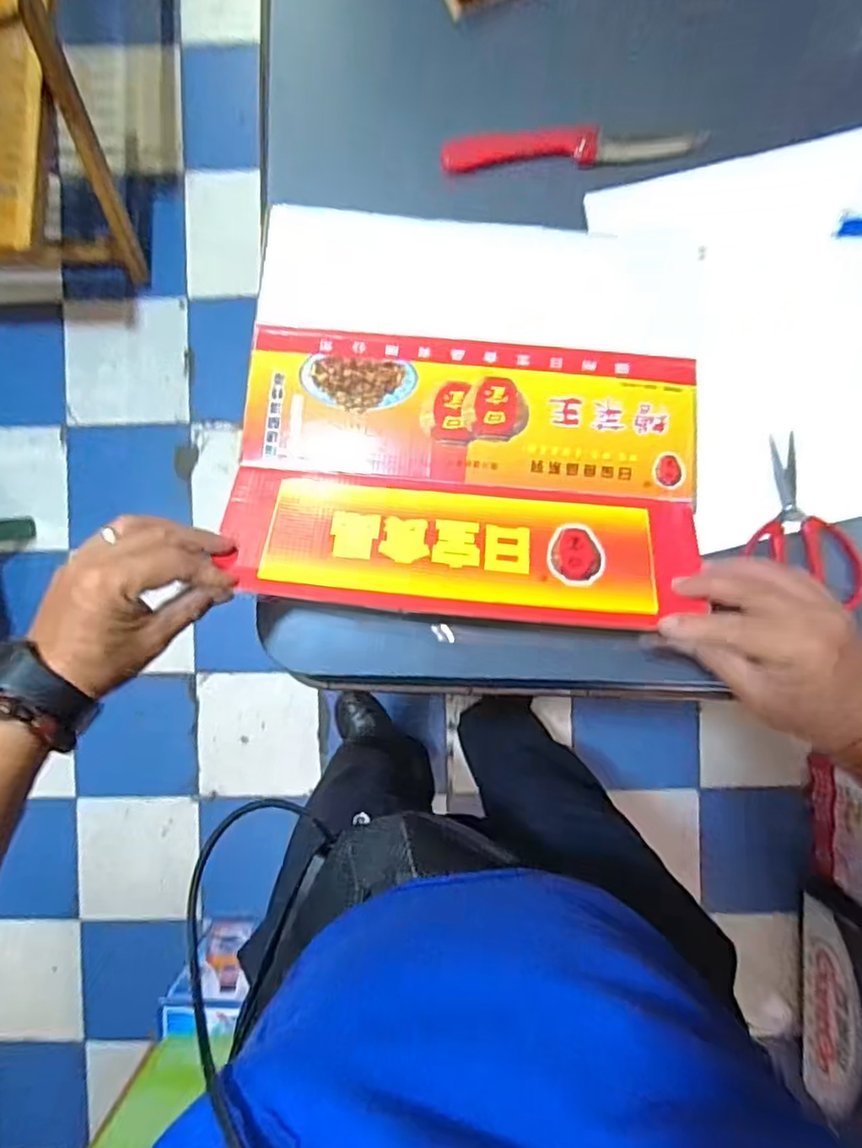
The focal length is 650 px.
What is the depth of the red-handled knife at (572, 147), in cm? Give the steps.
Edge pixels: (440, 154), (706, 140)
True span across the line of sight: about 21.2 cm
Span in the image = sqrt((706 - 440)^2 + (154 - 140)^2) = 266 px
Distance = focal length * true span / span in the image = 650 * 21.2 / 266 = 51.8 cm
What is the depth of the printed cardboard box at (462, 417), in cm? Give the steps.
Edge pixels: (242, 420), (696, 417)
True span across the line of sight: about 33.3 cm
Span in the image = sqrt((696 - 242)^2 + (420 - 417)^2) = 454 px
Distance = focal length * true span / span in the image = 650 * 33.3 / 454 = 47.7 cm
